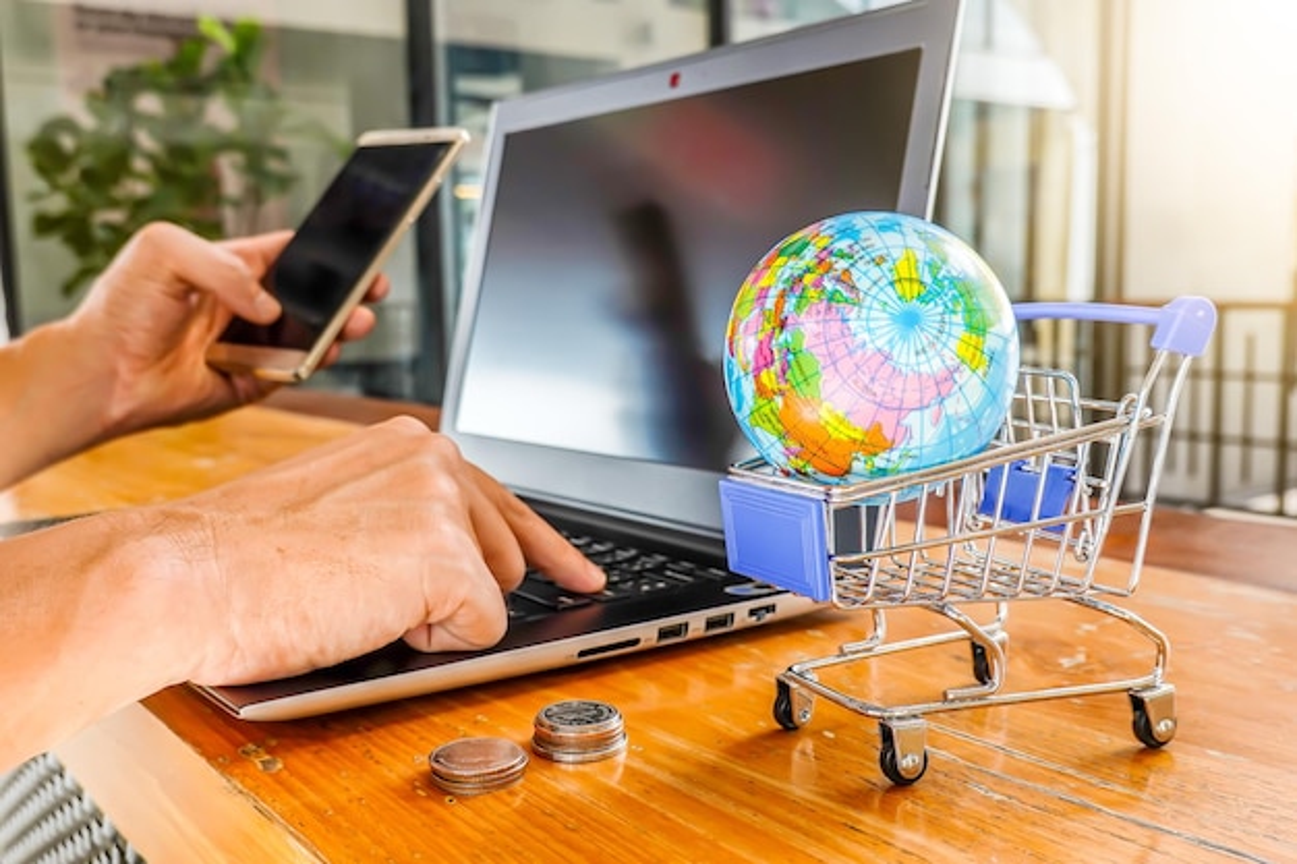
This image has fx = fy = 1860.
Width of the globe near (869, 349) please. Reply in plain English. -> Around 2.7 inches, I'd say.
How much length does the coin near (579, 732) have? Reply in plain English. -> 0.9 inches, roughly.
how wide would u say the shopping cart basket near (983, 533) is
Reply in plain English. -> About 3.3 inches across.
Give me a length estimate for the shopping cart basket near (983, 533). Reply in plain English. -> It measures roughly 5.3 inches.
